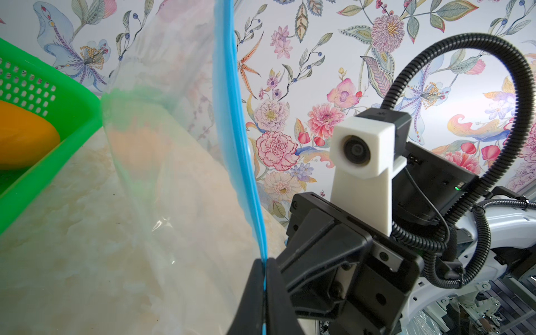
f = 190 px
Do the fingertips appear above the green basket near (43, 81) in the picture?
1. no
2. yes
1.
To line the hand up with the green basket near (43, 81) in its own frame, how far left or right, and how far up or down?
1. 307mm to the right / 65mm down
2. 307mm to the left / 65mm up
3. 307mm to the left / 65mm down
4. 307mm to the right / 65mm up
2.
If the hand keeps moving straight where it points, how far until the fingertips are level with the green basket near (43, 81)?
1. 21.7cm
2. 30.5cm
1.
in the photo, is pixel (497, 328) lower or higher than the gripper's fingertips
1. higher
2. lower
2.
